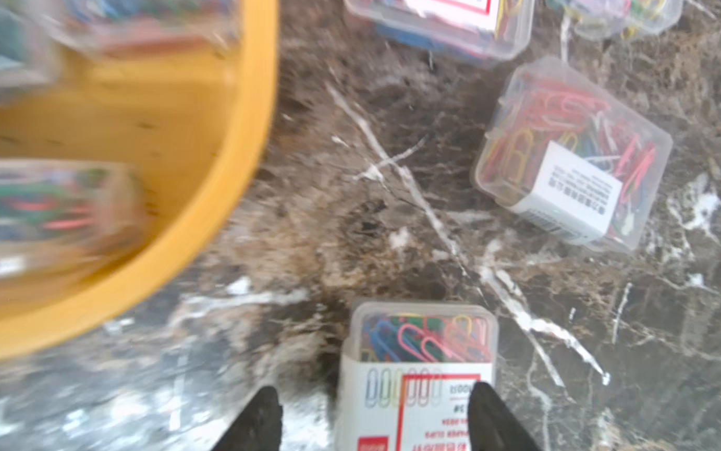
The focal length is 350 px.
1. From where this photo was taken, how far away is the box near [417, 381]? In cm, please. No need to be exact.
Looks like 12cm.
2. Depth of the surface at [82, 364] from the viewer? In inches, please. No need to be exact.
The camera is 5in from the surface at [82, 364].
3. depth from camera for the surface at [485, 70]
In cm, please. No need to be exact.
I'd say 15cm.
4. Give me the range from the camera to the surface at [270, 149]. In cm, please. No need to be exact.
It's 13cm away.
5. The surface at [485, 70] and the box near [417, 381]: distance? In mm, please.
Looks like 119mm.
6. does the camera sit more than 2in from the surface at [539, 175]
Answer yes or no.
yes
